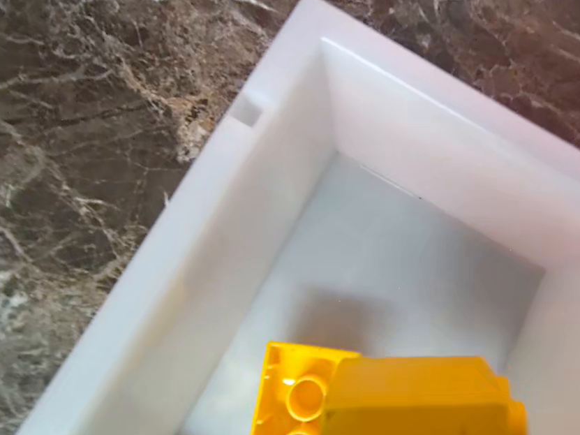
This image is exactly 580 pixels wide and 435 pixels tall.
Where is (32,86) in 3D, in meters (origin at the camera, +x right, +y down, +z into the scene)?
(-0.097, -0.049, 0.226)

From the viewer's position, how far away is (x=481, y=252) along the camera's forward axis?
0.180 m

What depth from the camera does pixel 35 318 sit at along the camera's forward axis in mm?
206

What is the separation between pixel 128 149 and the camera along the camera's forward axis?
215 millimetres

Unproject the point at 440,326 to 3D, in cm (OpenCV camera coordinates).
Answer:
(6.0, 4.0, 17.8)

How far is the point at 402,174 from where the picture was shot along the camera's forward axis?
175 millimetres

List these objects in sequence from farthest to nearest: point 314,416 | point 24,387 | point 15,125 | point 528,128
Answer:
point 15,125 > point 24,387 > point 314,416 > point 528,128

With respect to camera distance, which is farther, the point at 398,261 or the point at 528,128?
the point at 398,261

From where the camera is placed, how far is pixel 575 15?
7.75 inches

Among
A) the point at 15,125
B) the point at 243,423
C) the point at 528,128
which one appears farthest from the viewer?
the point at 15,125

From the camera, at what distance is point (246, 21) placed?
220 mm

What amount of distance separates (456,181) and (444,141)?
24 mm

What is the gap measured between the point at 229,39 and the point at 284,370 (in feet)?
0.444

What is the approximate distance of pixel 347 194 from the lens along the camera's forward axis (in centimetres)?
19.4

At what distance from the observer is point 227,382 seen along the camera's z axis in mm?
186

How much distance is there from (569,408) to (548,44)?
0.159m

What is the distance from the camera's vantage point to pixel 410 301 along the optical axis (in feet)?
0.594

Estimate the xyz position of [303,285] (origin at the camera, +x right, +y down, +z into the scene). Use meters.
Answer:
(0.008, 0.025, 0.189)

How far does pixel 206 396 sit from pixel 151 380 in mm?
54

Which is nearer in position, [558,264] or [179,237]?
[179,237]

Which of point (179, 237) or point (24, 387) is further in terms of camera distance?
point (24, 387)

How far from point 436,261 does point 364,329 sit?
0.125ft

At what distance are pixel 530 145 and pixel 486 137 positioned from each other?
12mm
